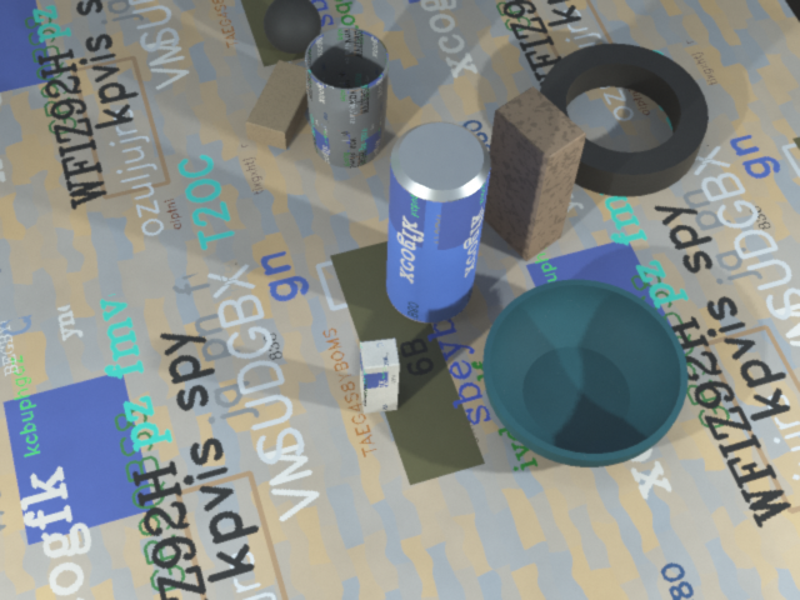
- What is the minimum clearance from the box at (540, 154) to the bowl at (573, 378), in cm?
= 4.0
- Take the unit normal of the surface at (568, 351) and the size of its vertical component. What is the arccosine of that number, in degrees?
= 3
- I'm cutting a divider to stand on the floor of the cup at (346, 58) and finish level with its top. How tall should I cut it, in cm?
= 7.5
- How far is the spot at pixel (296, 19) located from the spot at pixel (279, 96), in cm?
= 5.7
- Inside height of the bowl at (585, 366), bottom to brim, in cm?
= 3.4
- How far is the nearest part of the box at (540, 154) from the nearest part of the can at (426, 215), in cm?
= 3.4
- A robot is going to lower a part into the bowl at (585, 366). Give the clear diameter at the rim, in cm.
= 10.7
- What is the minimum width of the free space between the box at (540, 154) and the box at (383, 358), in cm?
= 12.1
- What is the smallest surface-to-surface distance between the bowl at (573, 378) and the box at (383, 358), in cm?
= 4.8
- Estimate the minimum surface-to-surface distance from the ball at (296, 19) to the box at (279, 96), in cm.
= 1.2
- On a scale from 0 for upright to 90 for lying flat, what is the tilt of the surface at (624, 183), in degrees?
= 0
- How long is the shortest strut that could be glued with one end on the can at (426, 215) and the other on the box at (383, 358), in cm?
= 4.3
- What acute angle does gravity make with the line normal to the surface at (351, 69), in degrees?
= 89
